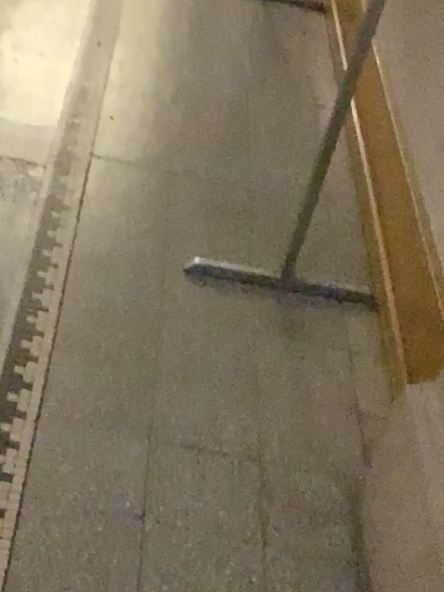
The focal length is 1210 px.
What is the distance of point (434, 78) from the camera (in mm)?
2825

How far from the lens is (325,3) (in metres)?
4.01

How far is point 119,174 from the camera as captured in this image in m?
2.84

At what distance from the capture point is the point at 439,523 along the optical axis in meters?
1.75

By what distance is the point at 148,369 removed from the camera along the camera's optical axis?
7.40 feet

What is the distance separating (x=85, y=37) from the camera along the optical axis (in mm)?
3453

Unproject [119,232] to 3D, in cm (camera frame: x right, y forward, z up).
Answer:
(-22, 263, 14)

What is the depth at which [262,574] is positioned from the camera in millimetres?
1899

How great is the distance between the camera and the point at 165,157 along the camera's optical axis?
2.96 m

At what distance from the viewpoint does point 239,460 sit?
2106mm
